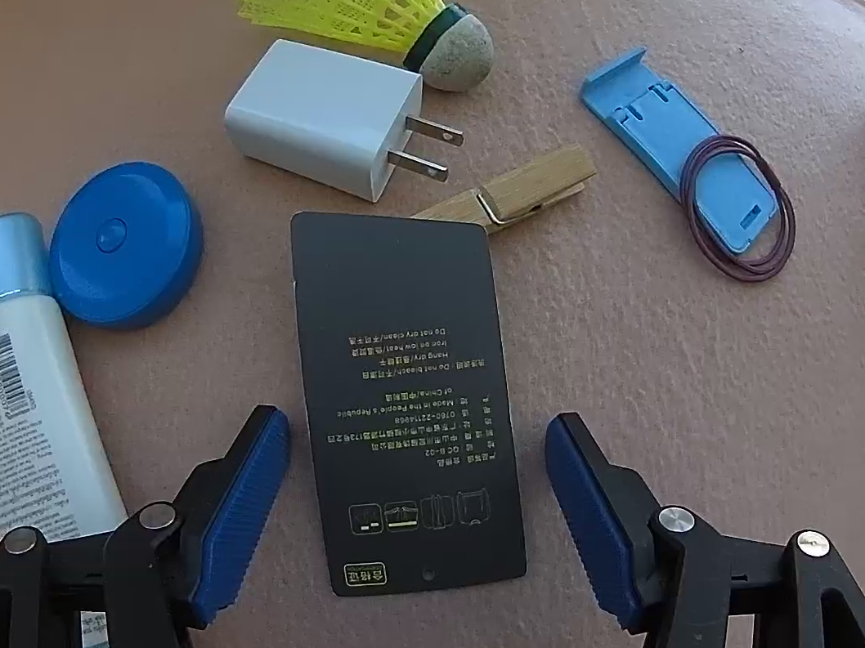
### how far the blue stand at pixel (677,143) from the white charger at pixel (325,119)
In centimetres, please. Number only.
11.3

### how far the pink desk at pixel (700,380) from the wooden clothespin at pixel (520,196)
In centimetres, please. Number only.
7.5

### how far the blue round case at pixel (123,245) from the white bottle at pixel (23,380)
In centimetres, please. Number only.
4.7

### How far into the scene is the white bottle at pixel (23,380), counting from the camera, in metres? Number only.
0.095

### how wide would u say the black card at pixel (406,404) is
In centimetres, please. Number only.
4.9

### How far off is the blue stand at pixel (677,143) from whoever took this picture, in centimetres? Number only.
14.7

